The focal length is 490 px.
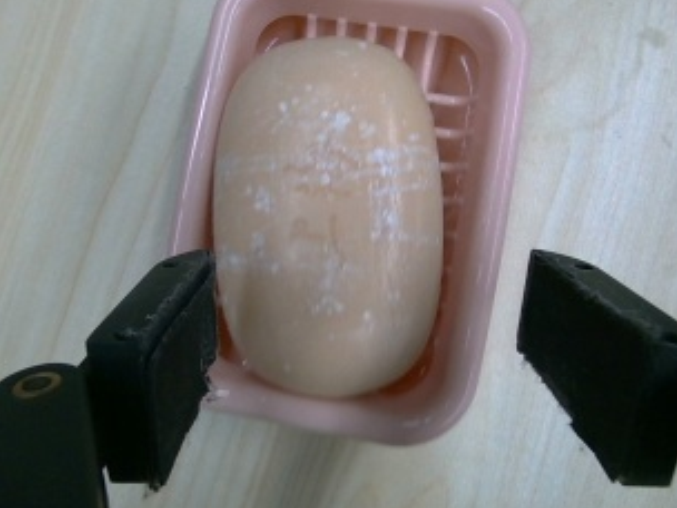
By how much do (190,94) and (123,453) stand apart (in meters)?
0.124

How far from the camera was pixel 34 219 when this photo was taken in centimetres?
16.3

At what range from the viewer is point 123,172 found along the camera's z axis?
0.161 metres

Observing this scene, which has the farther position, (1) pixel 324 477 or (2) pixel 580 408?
(1) pixel 324 477

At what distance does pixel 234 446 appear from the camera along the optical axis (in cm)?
15.7

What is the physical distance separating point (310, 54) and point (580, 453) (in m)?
0.142

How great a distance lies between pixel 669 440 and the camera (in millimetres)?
70

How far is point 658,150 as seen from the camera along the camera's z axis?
15.3 centimetres

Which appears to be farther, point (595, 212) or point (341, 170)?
point (595, 212)

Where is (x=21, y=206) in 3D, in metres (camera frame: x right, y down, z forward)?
(-0.109, -0.017, 0.163)

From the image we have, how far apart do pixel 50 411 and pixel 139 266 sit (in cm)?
10.6

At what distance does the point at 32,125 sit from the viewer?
0.163 metres

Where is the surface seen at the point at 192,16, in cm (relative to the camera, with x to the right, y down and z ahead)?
(-4.9, -8.0, 16.0)

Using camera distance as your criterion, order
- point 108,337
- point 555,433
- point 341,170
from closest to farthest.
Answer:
point 108,337 → point 341,170 → point 555,433

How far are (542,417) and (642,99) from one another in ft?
0.345

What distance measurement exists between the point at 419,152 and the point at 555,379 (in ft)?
0.189

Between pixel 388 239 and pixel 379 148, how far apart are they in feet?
0.070

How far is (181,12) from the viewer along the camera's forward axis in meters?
0.161

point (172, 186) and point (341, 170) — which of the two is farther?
point (172, 186)

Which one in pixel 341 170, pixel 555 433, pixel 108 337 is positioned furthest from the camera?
pixel 555 433

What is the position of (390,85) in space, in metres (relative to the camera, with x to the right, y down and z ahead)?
(0.012, -0.040, 0.116)

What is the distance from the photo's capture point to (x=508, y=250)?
0.154 meters

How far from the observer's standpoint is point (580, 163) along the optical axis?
154 millimetres
